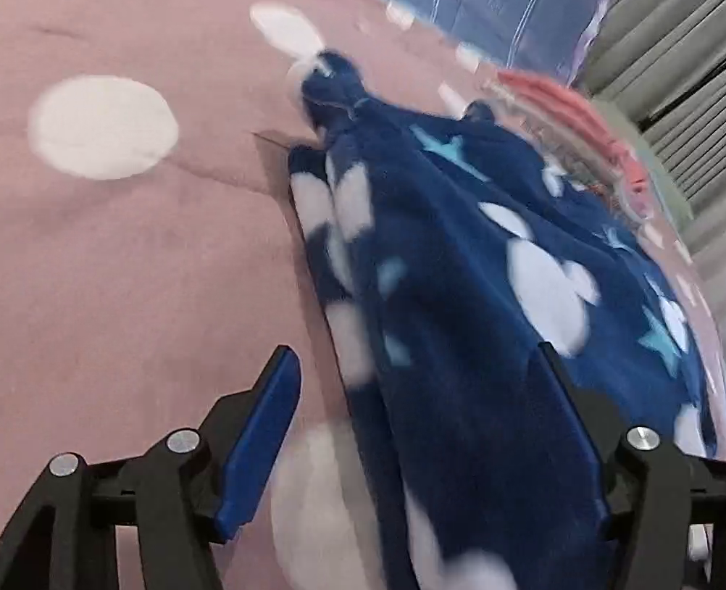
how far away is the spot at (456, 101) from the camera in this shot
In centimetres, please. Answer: 43.4 cm
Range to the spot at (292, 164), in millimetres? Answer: 197 mm
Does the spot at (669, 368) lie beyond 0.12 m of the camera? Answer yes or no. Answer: Yes
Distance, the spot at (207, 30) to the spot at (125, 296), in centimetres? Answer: 19.8 cm
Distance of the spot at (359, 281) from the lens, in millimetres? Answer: 159 mm
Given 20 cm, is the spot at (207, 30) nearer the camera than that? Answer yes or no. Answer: No
